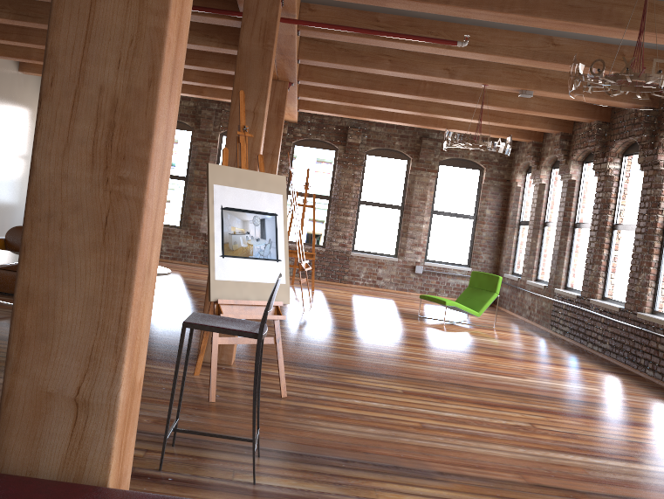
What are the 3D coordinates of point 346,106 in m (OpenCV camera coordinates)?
(0.26, -2.51, 13.53)

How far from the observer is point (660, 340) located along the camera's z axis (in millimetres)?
8686

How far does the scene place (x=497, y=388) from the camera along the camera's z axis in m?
6.98

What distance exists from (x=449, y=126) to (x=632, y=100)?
328 inches

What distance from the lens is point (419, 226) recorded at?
614 inches

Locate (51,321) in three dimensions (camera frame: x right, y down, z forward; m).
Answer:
(-0.68, 0.17, 1.85)

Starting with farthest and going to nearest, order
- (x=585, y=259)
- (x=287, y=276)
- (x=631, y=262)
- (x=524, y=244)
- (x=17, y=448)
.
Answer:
(x=524, y=244)
(x=585, y=259)
(x=631, y=262)
(x=287, y=276)
(x=17, y=448)

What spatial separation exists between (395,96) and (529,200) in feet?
16.4

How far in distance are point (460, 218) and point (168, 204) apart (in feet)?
19.4

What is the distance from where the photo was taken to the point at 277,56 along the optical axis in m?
8.93

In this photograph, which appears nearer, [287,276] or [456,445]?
[456,445]

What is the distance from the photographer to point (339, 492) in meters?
3.75

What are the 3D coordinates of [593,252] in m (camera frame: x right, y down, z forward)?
(3.62, 0.03, 10.88)

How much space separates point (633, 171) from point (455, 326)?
3187mm

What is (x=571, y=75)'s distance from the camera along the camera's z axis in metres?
4.97

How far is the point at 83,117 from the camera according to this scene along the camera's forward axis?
184 cm

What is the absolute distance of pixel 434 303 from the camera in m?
14.4

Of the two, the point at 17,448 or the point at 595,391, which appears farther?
the point at 595,391

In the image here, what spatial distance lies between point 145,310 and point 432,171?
1383 centimetres

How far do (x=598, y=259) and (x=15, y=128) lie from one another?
9944mm

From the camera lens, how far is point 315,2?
7569mm

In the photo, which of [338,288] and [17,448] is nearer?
[17,448]

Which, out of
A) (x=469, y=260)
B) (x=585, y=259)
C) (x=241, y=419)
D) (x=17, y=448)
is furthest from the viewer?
(x=469, y=260)
